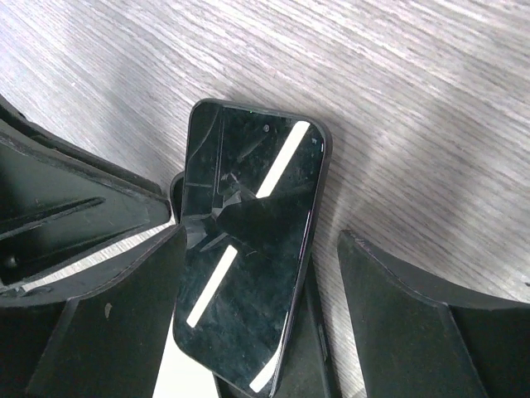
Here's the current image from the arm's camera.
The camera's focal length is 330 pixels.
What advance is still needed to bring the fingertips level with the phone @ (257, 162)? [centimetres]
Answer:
2
